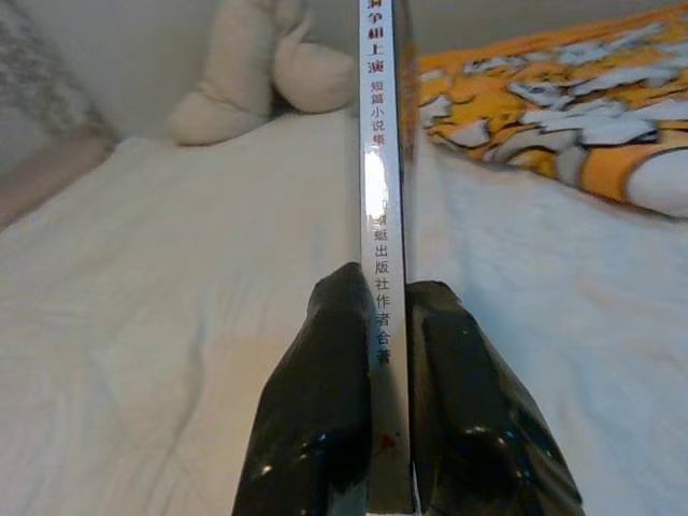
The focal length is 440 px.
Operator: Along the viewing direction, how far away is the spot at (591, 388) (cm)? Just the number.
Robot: 27.8
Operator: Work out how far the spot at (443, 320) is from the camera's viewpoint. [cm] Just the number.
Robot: 7.3
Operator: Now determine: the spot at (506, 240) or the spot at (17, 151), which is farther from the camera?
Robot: spot at (17, 151)
